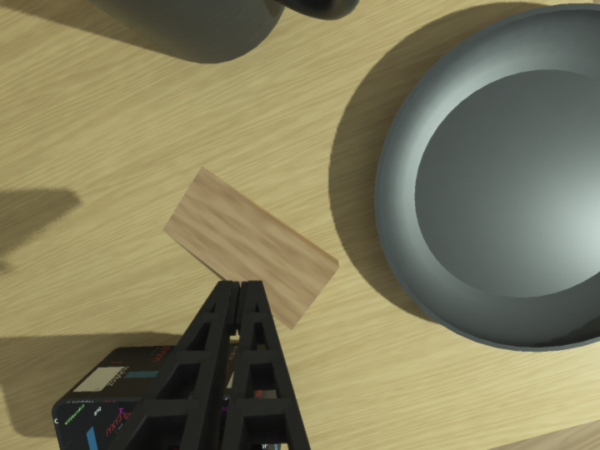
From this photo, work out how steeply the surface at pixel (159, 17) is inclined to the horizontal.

90 deg.

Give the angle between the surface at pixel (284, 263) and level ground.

9 deg.

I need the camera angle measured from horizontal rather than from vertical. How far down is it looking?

78 deg.

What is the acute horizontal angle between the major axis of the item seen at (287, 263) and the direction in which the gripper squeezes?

35 deg.

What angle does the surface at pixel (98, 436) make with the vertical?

0 deg.

